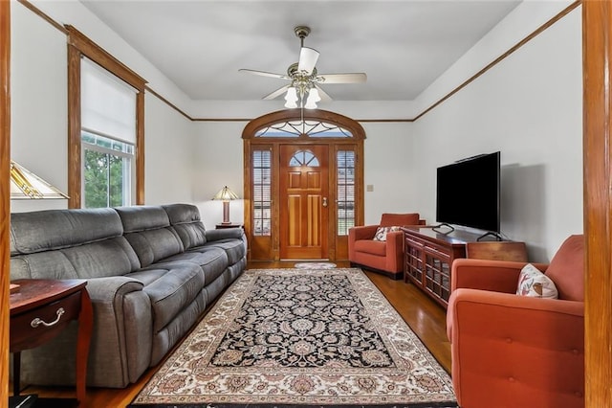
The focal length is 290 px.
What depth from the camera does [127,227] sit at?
2727 millimetres

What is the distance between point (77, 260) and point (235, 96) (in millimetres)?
3611

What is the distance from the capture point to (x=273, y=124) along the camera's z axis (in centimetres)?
515

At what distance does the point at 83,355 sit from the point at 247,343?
101cm

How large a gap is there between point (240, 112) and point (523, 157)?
4123 millimetres

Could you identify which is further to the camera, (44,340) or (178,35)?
(178,35)

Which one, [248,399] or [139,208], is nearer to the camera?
[248,399]

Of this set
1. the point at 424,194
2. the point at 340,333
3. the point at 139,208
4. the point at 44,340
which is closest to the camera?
the point at 44,340

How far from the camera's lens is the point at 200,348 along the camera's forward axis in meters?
2.11

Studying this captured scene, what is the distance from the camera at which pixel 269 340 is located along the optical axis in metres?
2.22

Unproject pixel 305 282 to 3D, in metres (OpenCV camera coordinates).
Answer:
(-0.01, 0.99, 3.73)

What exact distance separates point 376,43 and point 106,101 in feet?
9.47

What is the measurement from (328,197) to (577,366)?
4.11 meters

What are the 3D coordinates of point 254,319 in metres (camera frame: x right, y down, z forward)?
(-0.45, 1.02, 2.60)

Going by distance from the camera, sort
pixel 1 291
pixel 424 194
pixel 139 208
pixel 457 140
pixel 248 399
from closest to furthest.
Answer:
pixel 1 291
pixel 248 399
pixel 139 208
pixel 457 140
pixel 424 194

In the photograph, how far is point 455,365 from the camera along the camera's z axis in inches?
56.1

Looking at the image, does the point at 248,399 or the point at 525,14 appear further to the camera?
the point at 525,14

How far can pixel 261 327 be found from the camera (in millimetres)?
2441

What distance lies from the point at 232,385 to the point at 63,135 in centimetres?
230

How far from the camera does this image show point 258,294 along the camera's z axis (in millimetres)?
3270

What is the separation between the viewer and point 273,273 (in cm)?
420

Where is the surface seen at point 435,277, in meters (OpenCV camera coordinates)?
(1.30, 0.73, 2.94)

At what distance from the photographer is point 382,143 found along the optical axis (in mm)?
5180
